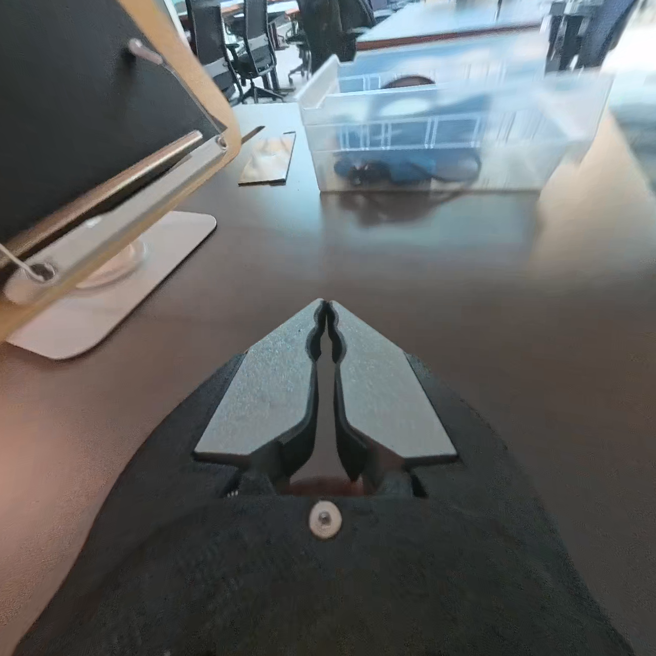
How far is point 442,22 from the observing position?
51.08 inches

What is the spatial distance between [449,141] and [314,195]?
0.549 feet

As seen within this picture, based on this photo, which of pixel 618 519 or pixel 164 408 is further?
pixel 164 408

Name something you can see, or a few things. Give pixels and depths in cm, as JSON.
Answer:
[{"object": "flat tan tile", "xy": [269, 160], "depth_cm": 45.3}]

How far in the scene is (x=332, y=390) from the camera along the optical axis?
0.19 m

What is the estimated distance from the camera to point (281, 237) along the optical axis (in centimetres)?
31.6

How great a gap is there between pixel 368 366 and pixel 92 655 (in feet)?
0.25

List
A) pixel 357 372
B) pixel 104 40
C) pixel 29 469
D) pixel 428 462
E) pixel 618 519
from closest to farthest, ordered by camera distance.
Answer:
pixel 428 462
pixel 357 372
pixel 618 519
pixel 29 469
pixel 104 40

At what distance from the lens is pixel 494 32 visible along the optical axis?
1.12 metres

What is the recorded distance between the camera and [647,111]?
6.987ft

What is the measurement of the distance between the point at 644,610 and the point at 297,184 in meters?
0.46

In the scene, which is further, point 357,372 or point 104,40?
point 104,40

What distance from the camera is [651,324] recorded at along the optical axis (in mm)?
198

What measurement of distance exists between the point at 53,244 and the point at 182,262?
0.15 meters

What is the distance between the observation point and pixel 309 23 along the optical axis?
5.027 ft

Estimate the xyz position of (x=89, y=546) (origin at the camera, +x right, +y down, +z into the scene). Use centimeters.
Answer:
(-4.3, 3.9, 5.0)

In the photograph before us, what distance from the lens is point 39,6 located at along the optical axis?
0.19 metres

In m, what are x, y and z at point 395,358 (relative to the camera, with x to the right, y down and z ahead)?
(0.023, 0.010, 0.093)
